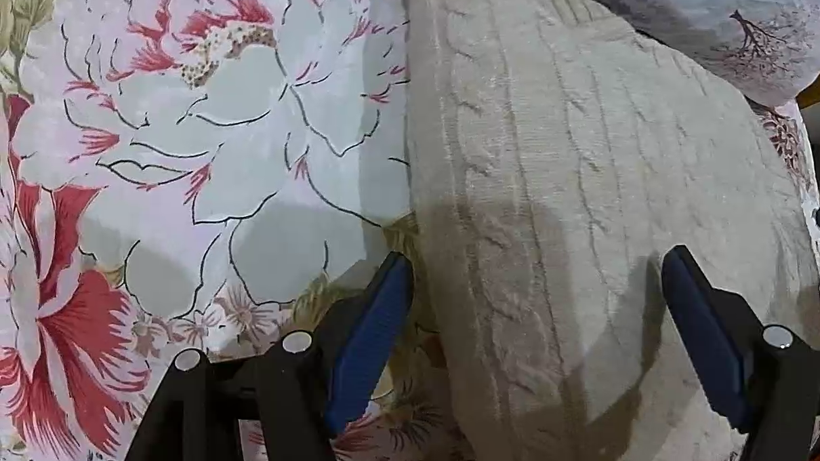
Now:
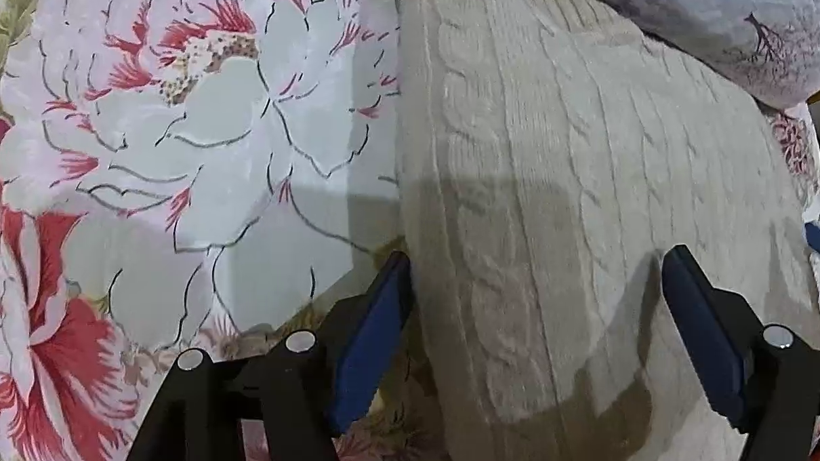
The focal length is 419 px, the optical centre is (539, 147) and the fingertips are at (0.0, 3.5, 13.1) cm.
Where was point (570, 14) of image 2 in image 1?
[566, 12]
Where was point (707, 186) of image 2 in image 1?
[704, 183]
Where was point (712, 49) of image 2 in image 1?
[700, 46]
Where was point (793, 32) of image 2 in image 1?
[778, 29]
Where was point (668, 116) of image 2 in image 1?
[662, 109]
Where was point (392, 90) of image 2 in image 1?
[401, 79]
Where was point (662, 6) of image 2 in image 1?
[650, 4]
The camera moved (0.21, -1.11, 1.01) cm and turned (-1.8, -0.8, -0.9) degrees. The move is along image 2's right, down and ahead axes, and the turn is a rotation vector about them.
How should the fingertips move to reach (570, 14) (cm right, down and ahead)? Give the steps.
In image 1: (566, 12)
Lens distortion: too large to triangulate
Estimated depth ≈ 16.8 cm
Right of the camera ≈ 1.3 cm
Down from the camera ≈ -5.5 cm
Offset = (right, down, depth) - fingertips = (1.3, -5.5, 16.8) - (0.0, 3.5, 13.1) = (1.3, -9.0, 3.7) cm
Is that point where the fingertips would close? no
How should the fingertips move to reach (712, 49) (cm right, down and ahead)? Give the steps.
In image 1: (700, 46)
Lens distortion: significant, but it mostly cancels in the depth
Without the rotation = (700, 46) rotated by (1.8, 0.8, 0.9) degrees = (710, 34)
Parallax in y = 34 - 49 = -15 px
Pixels from centre = 34 - 147 = -113 px
Depth = (focal length × move down - pixels from centre × move ahead) / parallax = (419 × (-1.11) - (-113) × 1.01) / (-15) = (-465.09 - (-114.13)) / (-15) = -350.96 / (-15) = 23.4 cm
Right of the camera ≈ 10.5 cm
Down from the camera ≈ -5.9 cm
Offset = (right, down, depth) - fingertips = (10.5, -5.9, 23.4) - (0.0, 3.5, 13.1) = (10.5, -9.4, 10.3) cm
Is that point where the fingertips would close? no
